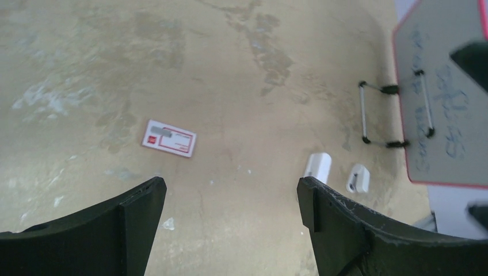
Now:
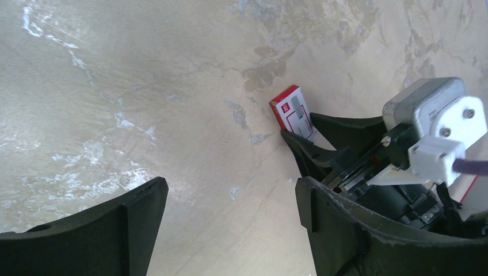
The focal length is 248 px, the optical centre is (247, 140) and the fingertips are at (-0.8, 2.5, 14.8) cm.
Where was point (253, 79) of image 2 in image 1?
[112, 143]
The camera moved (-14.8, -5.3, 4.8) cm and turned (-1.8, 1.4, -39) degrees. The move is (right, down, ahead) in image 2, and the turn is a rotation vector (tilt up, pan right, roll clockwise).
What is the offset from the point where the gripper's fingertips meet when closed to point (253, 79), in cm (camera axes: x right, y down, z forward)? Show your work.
Same point in image 1: (112, 143)
Lens distortion: small
With the camera's turn undone = (112, 143) rotated by (1.8, -1.4, 39) degrees = (135, 47)
Disparity in x = 135 - 253 = -118 px
Pixels from centre = 135 - 247 = -112 px
Depth = (focal length * move right - pixels from centre * move ahead) / disparity = (248 * (-14.8) - (-112) * 4.8) / (-118) = (-3670.4 - (-537.6)) / (-118) = -3132.8 / (-118) = 26.5 cm
Right of the camera = (x - centre x) * depth / focal length = (253 - 247) * 26.5 / 248 = 0.6 cm
Down from the camera = (y - centre y) * depth / focal length = (79 - 140) * 26.5 / 248 = -6.5 cm
From the fingertips = (right, down, depth) - fingertips = (0.6, -6.5, 26.5) - (-0.8, 2.5, 14.8) = (1.4, -9.0, 11.7) cm
Between the fingers? no
